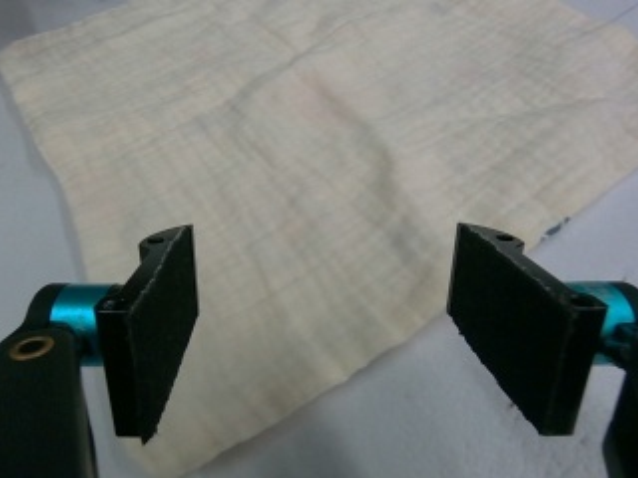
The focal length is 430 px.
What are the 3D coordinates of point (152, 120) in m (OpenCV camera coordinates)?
(-0.086, -0.061, 0.217)

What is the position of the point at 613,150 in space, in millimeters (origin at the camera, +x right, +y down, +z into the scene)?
(122, -37, 192)

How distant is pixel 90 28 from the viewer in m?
0.27

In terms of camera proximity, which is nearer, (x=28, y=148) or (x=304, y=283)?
(x=304, y=283)

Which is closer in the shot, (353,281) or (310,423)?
(310,423)

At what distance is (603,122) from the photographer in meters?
0.20

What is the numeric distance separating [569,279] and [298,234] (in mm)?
97

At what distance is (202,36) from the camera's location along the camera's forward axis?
0.26 metres

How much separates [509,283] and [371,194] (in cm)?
10.3

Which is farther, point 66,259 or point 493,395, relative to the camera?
point 66,259

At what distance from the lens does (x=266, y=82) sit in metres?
0.23

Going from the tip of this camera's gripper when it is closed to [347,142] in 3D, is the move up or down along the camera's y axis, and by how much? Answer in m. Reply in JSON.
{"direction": "up", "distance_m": 0.051}

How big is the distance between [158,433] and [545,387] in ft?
0.36

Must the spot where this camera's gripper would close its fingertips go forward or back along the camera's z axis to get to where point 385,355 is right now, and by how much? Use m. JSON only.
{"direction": "forward", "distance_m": 0.031}

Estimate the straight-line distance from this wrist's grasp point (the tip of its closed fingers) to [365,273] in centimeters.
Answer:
5.2

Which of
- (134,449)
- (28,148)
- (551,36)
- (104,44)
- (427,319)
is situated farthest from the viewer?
(104,44)

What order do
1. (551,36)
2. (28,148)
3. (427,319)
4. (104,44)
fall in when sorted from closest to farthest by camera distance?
(427,319), (28,148), (551,36), (104,44)

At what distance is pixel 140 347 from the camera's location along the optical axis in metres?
0.07

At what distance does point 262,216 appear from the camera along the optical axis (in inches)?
7.01

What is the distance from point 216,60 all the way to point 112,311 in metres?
0.21

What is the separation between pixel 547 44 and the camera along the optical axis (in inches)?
9.30

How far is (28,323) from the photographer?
68 millimetres

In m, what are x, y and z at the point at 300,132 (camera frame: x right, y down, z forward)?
(-0.009, -0.051, 0.206)

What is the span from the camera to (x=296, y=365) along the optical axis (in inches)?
5.62

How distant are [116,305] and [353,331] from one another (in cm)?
9.5

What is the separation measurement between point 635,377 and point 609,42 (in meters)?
0.23

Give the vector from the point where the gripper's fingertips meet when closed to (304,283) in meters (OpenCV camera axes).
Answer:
(-0.004, 0.010, 0.047)
